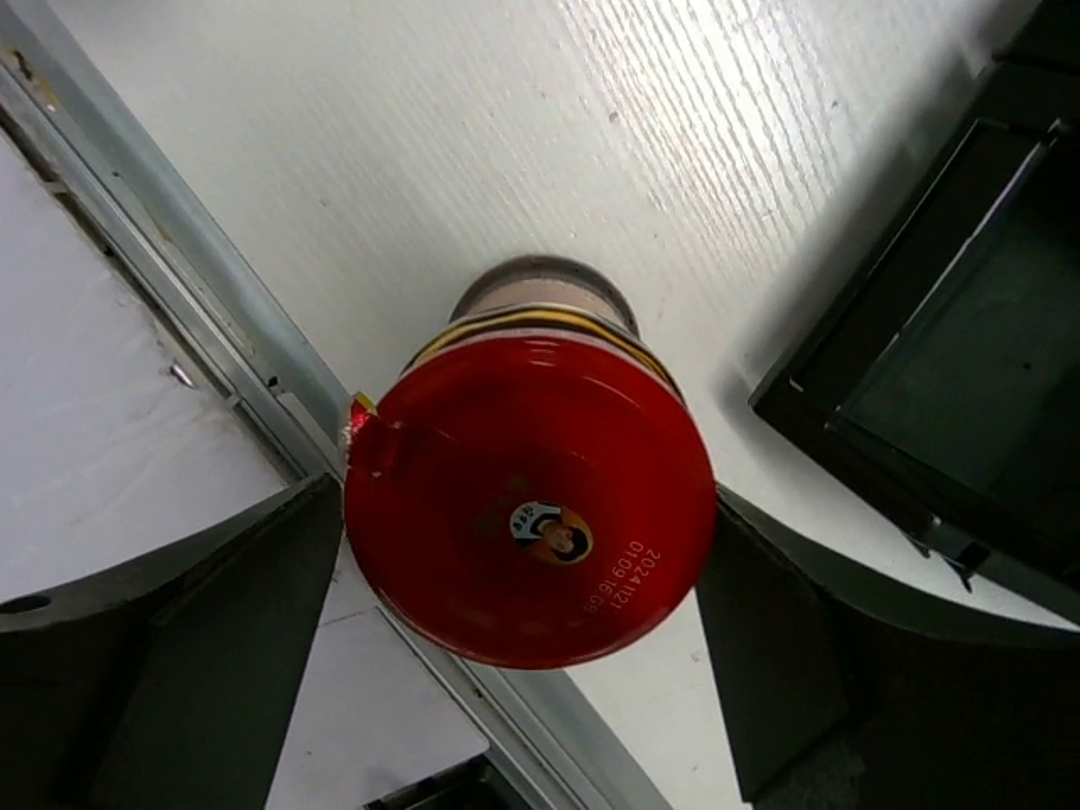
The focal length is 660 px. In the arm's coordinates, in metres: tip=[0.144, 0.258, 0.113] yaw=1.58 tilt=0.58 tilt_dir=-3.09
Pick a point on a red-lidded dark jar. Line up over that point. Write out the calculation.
Red-lidded dark jar: at (532, 508)
Spot straight below the gripper: (512, 488)
Offset right in the image ≈ 0.006 m
Offset up in the image ≈ 0.012 m (measured in the arm's xy plane; from this camera angle, the point appears below the landing spot)
Image right, in the arm's axes = (cos(yaw), sin(yaw)) = (cos(1.58), sin(1.58)) = (-0.009, 1.000)
Image up, in the arm's axes = (-sin(yaw), cos(yaw)) = (-1.000, -0.009)
Move = offset right × image right + offset up × image up = 0.006 × (-0.009, 1.000) + 0.012 × (-1.000, -0.009) = (-0.012, 0.006) m
Goal = tip + move = (0.144, 0.258) + (-0.012, 0.006) = (0.132, 0.264) m
Length of the move = √((-0.012)² + 0.006²) = 0.013 m
Lined up to begin with (within 0.02 m)? 0.013 < 0.02, so yes
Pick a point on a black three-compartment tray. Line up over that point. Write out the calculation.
Black three-compartment tray: at (945, 373)
Spot straight below the gripper: (512, 488)
Offset right in the image ≈ 0.152 m
Offset up in the image ≈ 0.005 m
Image right, in the arm's axes = (cos(yaw), sin(yaw)) = (cos(1.58), sin(1.58)) = (-0.009, 1.000)
Image up, in the arm's axes = (-sin(yaw), cos(yaw)) = (-1.000, -0.009)
Move = offset right × image right + offset up × image up = 0.152 × (-0.009, 1.000) + 0.005 × (-1.000, -0.009) = (-0.006, 0.152) m
Goal = tip + move = (0.144, 0.258) + (-0.006, 0.152) = (0.138, 0.410) m
Length of the move = √((-0.006)² + 0.152²) = 0.152 m
Lined up to begin with (within 0.02 m)? 0.152 ≥ 0.02, so no
